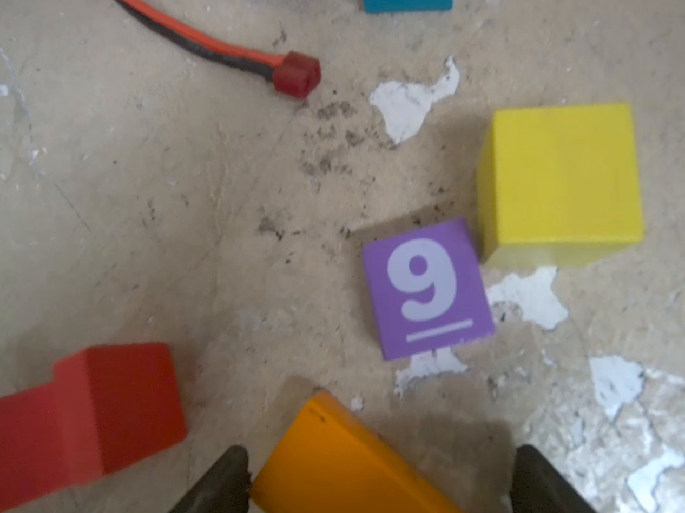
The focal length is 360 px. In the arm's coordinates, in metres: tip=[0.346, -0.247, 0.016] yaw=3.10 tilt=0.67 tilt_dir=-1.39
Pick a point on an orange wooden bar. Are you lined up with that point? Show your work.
Orange wooden bar: at (369, 504)
Spot straight below the gripper: (377, 473)
Offset right in the picture ~ -0.001 m
Offset up in the picture ~ -0.005 m
Picture right, in the arm's axes = (cos(yaw), sin(yaw)) = (cos(3.10), sin(3.10)) = (-0.999, 0.042)
Picture up, in the arm's axes = (-sin(yaw), cos(yaw)) = (-0.042, -0.999)
Move = offset right * picture right + offset up * picture up = -0.001 * (-0.999, 0.042) + (-0.005) * (-0.042, -0.999) = (0.001, 0.005) m
Target = tip + move = (0.346, -0.247) + (0.001, 0.005) = (0.347, -0.242) m
Distance to move = sqrt(0.001**2 + 0.005**2) = 0.005 m
Lined up (within 0.02 m)? 0.005 < 0.02, so yes
